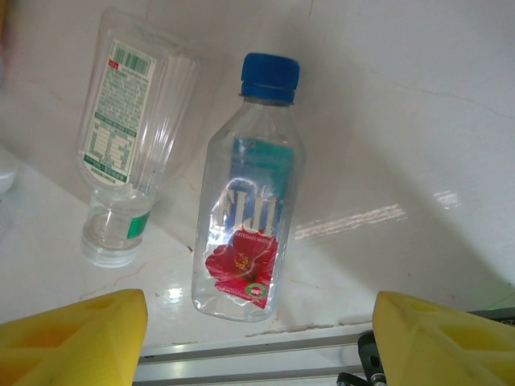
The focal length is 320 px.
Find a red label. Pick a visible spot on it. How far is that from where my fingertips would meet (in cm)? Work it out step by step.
Where the fingertips would meet: at (260, 306), depth: about 9.4 cm
Red label: at (240, 265), depth: about 18.3 cm
Ahead = object depth - fingertip depth = 18.3 - 9.4 = 8.9 cm
Right of the fingertips: about -1.0 cm
Down from the fingertips: about 0.8 cm
Total distance = sqrt(ahead^2 + right^2 + down^2) = sqrt(8.9^2 + (-1.0)^2 + 0.8^2) = 9.0 cm
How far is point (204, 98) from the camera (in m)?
0.212
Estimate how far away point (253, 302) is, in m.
0.192
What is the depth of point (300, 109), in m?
0.200
